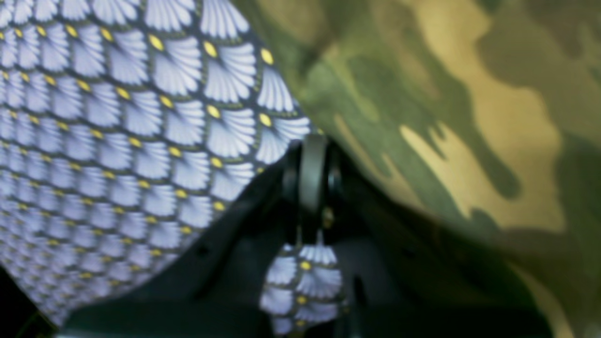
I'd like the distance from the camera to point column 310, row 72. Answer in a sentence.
The depth is 9.3cm.

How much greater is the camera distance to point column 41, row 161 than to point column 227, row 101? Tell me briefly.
Around 5.7cm, I think.

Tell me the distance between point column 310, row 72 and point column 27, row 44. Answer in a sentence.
That's roughly 16.5cm.

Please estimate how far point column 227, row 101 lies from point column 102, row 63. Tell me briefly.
Looks like 7.2cm.

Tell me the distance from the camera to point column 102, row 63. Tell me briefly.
Roughly 12.8cm from the viewpoint.

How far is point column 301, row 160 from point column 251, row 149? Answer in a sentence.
They're about 3.9cm apart.

